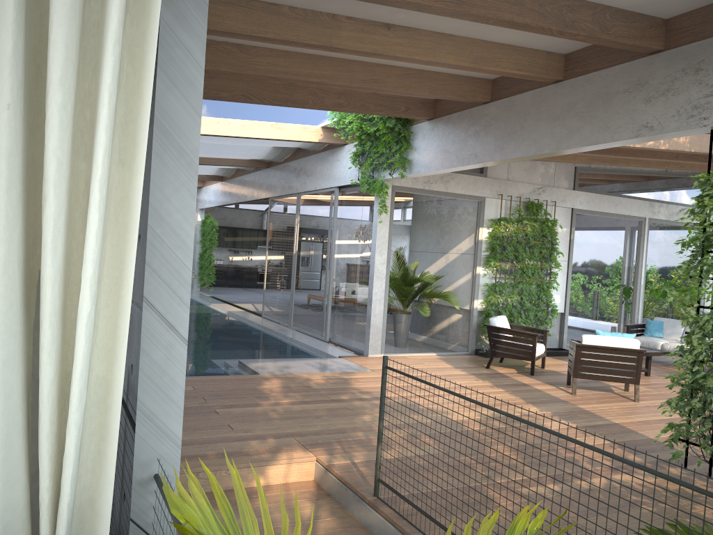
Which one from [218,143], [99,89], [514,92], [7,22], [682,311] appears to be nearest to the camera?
[7,22]

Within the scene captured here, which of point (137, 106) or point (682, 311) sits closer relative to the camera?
point (137, 106)

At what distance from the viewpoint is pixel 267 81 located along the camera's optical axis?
716 cm

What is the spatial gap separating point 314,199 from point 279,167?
7.29 ft

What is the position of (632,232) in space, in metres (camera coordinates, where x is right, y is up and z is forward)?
(5.37, 0.68, 12.01)

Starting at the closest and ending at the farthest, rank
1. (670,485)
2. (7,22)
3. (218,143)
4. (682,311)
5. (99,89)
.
(7,22) < (99,89) < (670,485) < (682,311) < (218,143)

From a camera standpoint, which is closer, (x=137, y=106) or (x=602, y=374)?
(x=137, y=106)

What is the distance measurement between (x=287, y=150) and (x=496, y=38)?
25.1 feet

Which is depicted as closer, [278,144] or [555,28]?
[555,28]

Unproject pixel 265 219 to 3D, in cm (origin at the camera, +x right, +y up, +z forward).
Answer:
(-357, 190, 2423)

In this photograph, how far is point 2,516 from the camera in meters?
1.57

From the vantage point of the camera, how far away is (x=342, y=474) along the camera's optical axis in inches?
171

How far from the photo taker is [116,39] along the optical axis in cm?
159

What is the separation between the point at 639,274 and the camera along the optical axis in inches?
476

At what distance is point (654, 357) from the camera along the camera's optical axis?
11.5 metres

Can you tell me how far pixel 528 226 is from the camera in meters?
10.6

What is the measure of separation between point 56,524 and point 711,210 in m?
4.73

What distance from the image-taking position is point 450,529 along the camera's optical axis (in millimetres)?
1141

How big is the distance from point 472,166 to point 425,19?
8.71 feet

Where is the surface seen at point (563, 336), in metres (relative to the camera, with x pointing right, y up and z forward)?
(3.78, -1.25, 11.28)

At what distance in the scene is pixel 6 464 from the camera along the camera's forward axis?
1562 millimetres

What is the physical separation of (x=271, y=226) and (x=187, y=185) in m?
12.1

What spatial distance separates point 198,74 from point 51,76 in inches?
17.6
